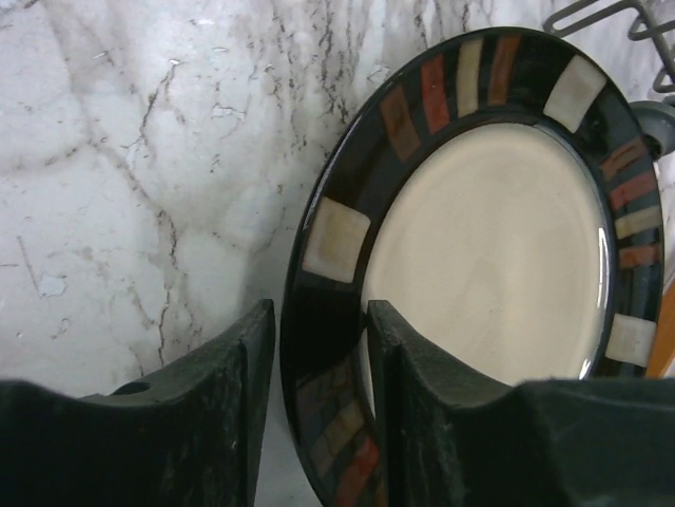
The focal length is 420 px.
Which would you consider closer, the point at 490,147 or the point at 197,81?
the point at 197,81

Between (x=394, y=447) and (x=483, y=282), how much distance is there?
0.383 ft

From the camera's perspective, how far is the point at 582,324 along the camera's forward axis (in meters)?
0.221

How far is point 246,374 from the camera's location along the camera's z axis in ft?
0.316

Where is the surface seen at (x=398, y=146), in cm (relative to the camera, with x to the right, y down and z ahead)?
(2.0, -3.7, 14.0)

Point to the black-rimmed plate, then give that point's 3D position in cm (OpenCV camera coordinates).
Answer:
(496, 243), at (7.1, -0.5, 18.7)

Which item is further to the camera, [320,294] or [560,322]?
[560,322]

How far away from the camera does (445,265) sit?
173 mm

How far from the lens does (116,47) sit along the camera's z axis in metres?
0.128

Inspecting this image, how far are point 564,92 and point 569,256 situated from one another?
8.1 cm

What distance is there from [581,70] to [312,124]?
0.393 feet

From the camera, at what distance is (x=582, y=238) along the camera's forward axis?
21.4 centimetres

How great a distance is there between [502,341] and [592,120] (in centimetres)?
11.1

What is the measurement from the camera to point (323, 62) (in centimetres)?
15.9

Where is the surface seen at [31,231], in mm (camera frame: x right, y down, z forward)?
(-93, -7, 123)

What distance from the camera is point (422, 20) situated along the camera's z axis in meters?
0.177

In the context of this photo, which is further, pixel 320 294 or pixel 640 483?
pixel 320 294

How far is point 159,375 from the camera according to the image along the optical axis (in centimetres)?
8.2
